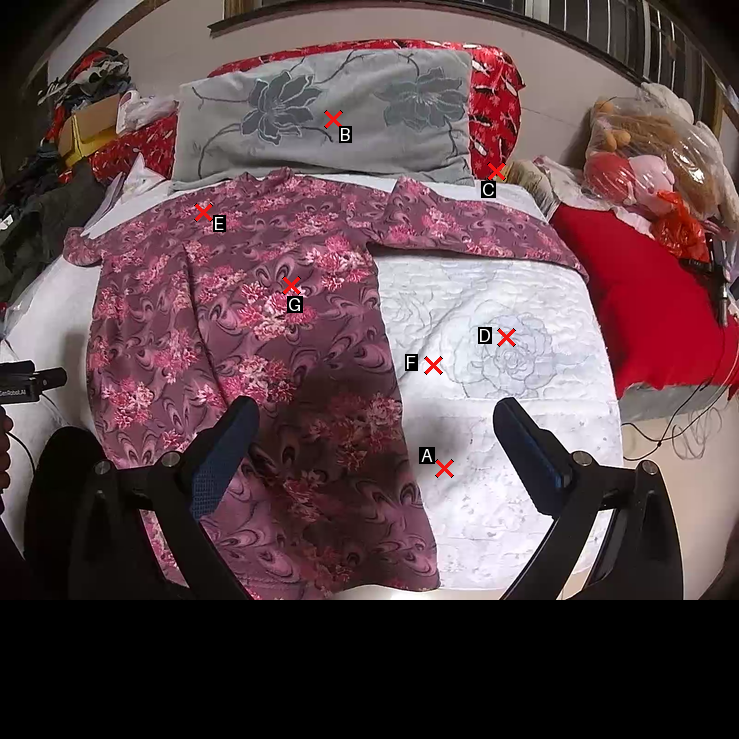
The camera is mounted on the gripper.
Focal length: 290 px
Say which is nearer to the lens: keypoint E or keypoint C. keypoint E
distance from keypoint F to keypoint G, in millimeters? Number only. 154
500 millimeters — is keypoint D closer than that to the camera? Yes.
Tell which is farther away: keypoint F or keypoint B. keypoint B
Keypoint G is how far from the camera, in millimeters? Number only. 271
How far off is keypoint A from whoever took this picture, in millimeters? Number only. 179
